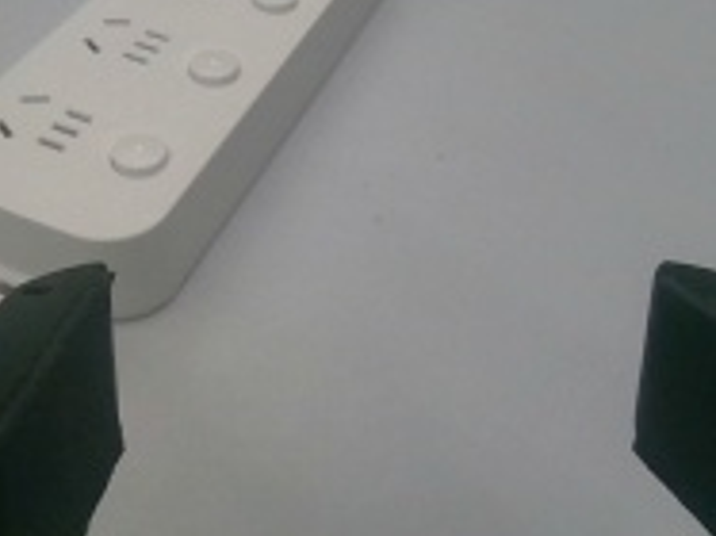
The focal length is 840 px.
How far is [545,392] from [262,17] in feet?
0.459

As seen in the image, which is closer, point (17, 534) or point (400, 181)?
point (17, 534)

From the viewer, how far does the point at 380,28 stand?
0.318m

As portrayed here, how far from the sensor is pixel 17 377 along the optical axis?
0.072 metres

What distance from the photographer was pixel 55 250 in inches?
7.72

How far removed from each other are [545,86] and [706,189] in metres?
0.066

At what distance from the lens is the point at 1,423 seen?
67mm

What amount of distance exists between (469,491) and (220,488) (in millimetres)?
58

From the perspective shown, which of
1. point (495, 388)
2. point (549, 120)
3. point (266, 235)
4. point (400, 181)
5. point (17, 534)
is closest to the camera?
point (17, 534)

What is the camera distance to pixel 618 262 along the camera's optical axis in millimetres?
255

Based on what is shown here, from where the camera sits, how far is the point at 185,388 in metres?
0.204

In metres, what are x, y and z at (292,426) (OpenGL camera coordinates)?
(-0.016, -0.038, -0.201)

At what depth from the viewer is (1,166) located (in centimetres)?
20.1

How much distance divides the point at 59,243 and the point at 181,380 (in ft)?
0.148

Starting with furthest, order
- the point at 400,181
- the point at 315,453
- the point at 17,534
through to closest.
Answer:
the point at 400,181
the point at 315,453
the point at 17,534

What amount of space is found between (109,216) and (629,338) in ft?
0.471

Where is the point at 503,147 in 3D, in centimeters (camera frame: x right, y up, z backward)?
(4.8, 4.0, -28.1)

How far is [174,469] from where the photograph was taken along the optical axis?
18.9 centimetres

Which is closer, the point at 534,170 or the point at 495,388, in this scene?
the point at 495,388

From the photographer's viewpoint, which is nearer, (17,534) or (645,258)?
(17,534)

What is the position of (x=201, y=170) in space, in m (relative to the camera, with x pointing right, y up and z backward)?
(-0.040, 0.025, -0.209)

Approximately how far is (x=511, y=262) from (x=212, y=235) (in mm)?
87

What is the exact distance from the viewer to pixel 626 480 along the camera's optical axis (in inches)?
8.12
